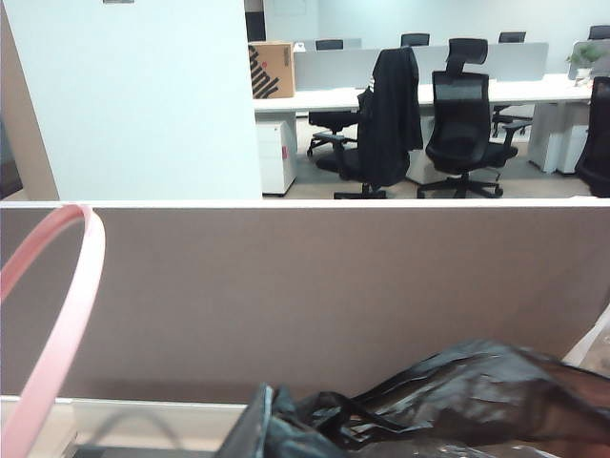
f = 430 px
In this photo, of the spot at (365,259) and the spot at (15,63), the more distant one is the spot at (15,63).
The spot at (111,104) sits deeper in the scene than the spot at (184,235), by 1.33 m.
The camera depth at the spot at (416,259) is 0.51 m.
Relative to the camera, the spot at (596,116) sits at a depth of 2.63 m.
